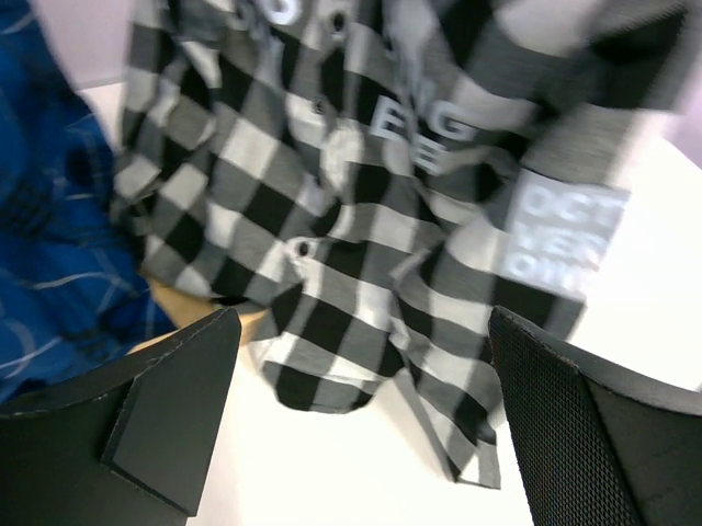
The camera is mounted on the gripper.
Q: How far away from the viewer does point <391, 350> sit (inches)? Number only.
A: 15.7
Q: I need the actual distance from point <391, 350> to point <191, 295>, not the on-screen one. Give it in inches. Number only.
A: 8.0
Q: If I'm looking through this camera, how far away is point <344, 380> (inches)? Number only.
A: 15.8
